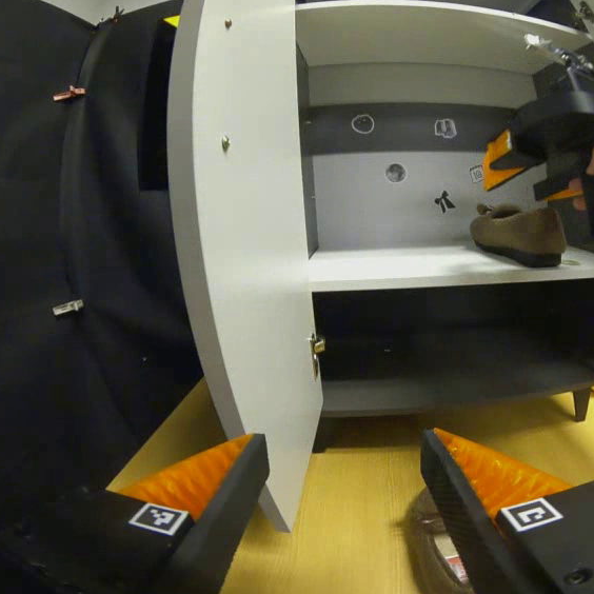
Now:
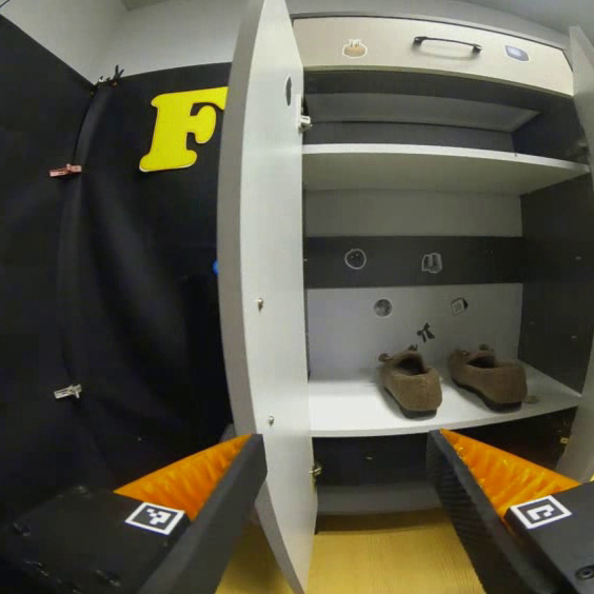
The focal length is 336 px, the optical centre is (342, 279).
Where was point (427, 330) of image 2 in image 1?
[445, 198]
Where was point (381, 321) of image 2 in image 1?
[395, 187]
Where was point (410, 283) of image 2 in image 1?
[423, 149]
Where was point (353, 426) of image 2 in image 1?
[363, 278]
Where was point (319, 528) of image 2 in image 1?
[323, 440]
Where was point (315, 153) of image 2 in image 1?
[309, 9]
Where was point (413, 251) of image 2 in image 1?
[424, 117]
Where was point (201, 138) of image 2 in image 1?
hidden
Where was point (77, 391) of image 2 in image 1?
[78, 306]
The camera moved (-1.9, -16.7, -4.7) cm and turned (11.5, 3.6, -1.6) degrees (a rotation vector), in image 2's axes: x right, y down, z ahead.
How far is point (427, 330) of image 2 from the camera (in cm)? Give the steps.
Same point in image 1: (445, 198)
Lens distortion: too large to triangulate
Depth ≈ 71.9 cm
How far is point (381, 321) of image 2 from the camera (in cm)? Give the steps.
Same point in image 1: (395, 187)
Lens distortion: too large to triangulate
Depth ≈ 71.6 cm
